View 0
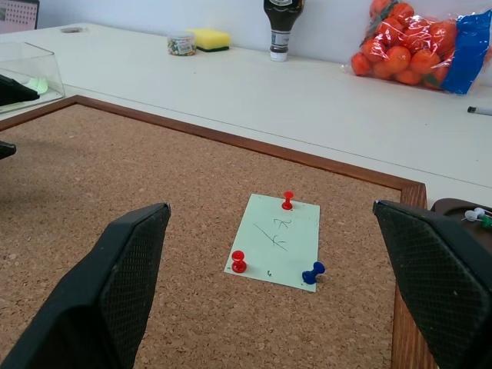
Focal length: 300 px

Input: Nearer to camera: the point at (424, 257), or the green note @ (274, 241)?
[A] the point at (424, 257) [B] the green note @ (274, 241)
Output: [A]
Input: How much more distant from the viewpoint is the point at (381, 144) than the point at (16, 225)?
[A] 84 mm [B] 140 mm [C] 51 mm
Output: [B]
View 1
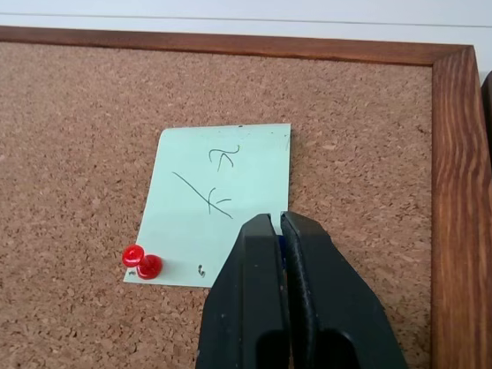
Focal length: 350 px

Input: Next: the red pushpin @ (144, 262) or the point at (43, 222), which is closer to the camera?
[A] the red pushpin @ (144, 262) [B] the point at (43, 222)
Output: [A]
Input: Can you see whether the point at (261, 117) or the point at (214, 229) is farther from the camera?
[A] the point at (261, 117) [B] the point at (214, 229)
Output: [A]
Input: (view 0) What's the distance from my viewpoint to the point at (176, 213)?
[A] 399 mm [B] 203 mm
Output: [B]
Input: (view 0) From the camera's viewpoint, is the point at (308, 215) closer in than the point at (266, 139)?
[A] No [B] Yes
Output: [B]
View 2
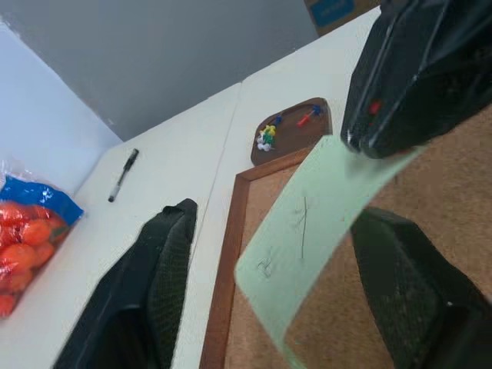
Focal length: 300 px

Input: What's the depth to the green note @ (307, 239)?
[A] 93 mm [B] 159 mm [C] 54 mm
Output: [A]
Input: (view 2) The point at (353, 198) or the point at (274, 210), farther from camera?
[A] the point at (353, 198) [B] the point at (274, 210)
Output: [B]
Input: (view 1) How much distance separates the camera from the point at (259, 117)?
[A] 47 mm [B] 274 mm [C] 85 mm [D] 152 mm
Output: [D]
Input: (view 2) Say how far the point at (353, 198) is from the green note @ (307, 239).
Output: 23 mm
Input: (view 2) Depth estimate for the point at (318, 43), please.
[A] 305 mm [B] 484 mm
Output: [B]
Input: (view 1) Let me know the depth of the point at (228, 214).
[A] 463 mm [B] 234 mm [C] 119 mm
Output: [C]
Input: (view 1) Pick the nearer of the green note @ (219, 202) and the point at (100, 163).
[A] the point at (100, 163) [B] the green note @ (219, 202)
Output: [B]
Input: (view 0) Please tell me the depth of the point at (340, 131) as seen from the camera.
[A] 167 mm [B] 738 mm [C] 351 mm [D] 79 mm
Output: [C]
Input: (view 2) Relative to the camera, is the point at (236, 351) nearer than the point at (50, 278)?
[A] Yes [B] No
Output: [A]
